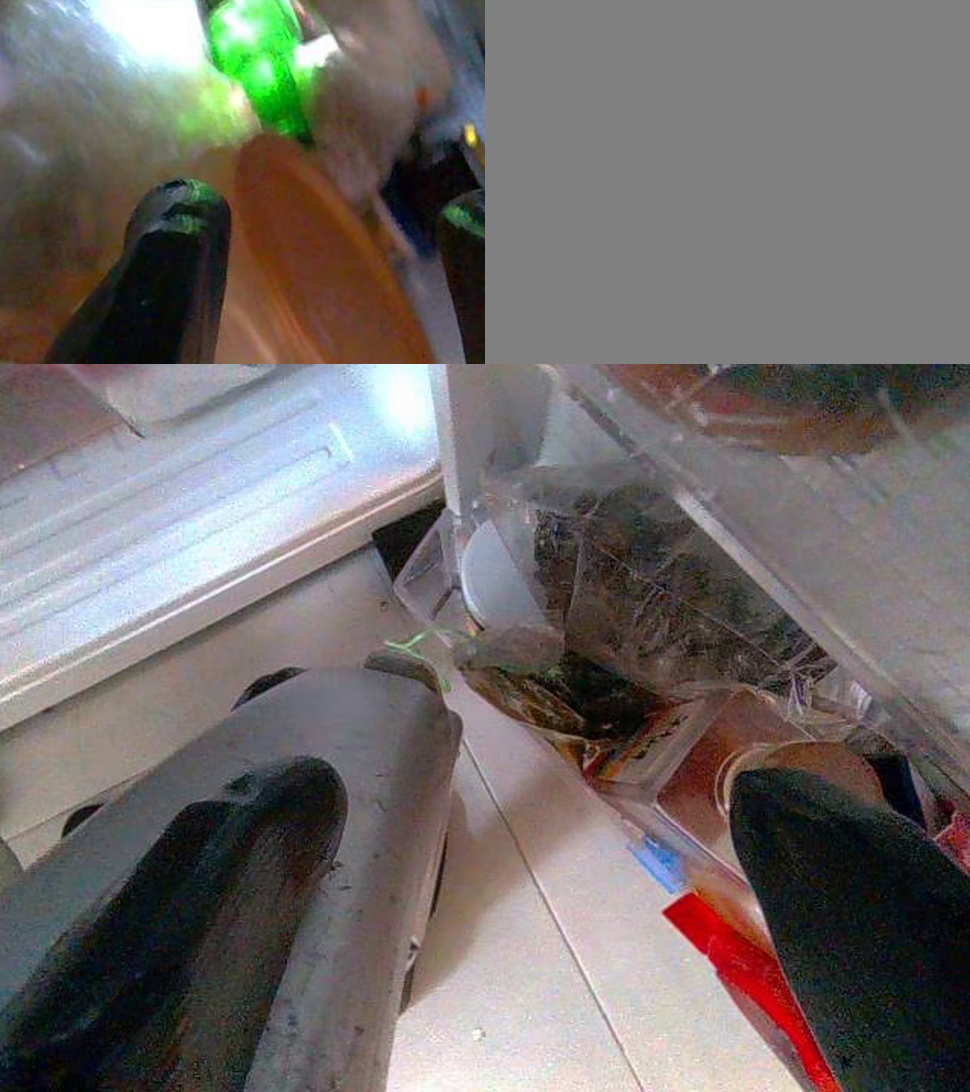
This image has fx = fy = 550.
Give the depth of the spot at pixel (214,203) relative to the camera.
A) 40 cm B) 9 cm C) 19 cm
B) 9 cm
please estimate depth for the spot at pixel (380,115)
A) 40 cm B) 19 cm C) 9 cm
A) 40 cm
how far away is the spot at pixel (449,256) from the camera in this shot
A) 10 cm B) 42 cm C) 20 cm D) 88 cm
A) 10 cm
